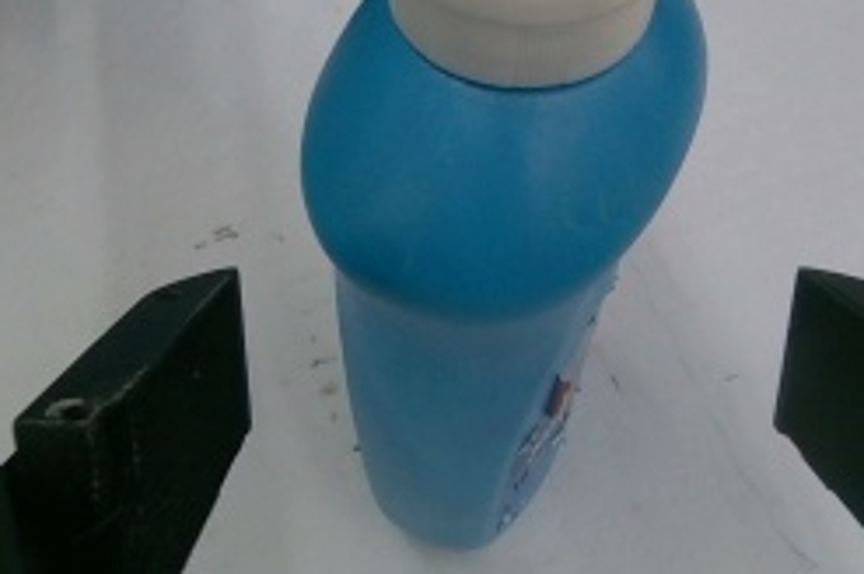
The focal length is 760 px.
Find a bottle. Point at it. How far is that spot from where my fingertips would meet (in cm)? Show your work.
Where the fingertips would meet: at (503, 316), depth: about 11.2 cm
Bottle: at (501, 113), depth: about 8.7 cm
Forward = object depth - fingertip depth = 8.7 - 11.2 = -2.5 cm
Right of the fingertips: about -0.2 cm
Down from the fingertips: about -2.5 cm
Total distance = sqrt(forward^2 + right^2 + down^2) = sqrt((-2.5)^2 + (-0.2)^2 + (-2.5)^2) = 3.5 cm
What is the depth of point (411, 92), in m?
0.09
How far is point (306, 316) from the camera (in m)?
0.27
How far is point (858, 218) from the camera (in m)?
0.29
